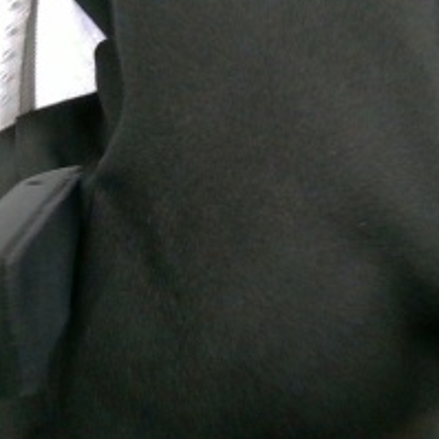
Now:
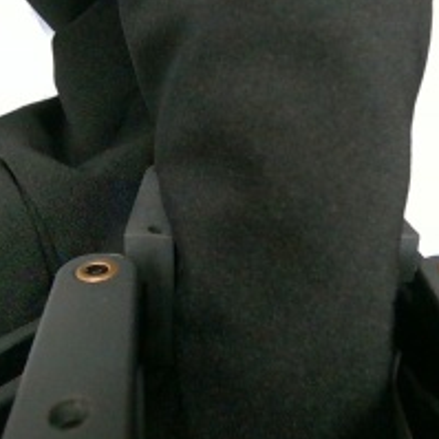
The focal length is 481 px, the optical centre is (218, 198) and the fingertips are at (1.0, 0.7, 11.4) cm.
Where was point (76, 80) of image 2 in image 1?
[111, 89]
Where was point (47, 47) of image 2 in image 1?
[90, 47]
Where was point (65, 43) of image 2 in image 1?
[103, 54]
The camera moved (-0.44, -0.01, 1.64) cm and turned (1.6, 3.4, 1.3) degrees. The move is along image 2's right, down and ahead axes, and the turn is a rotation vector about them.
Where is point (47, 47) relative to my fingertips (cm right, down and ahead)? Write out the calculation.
In image 1: (90, 47)
Lens distortion: small
Corrected for the turn = (90, 47) rotated by (-1.6, -3.4, -1.3) degrees = (57, 62)
Shift in y = 62 − 47 = 15 px
Pixels from centre = 62 − 198 = -136 px
Depth = (focal length × move down − pixels from centre × move ahead) / shift = (481 × (-0.01) − (-136) × 1.64) / 15 = (-4.81 − (-223.04)) / 15 = 218.23 / 15 = 14.5 cm
Right of the camera = (x − centre x) × depth / focal length = (47 − 218) × 14.5 / 481 = -5.2 cm
Down from the camera = (y − centre y) × depth / focal length = (47 − 198) × 14.5 / 481 = -4.6 cm
Offset = (right, down, depth) − fingertips = (-5.2, -4.6, 14.5) − (1.0, 0.7, 11.4) = (-6.2, -5.3, 3.1) cm
Between the fingers? no
